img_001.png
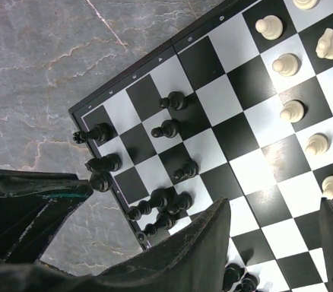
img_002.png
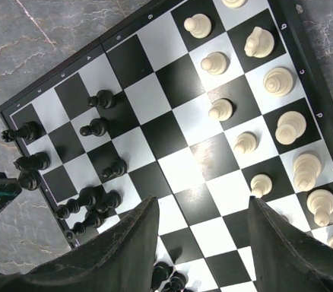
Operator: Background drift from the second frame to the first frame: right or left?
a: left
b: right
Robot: b: right
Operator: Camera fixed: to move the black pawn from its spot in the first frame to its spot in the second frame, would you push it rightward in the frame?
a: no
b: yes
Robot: a: no
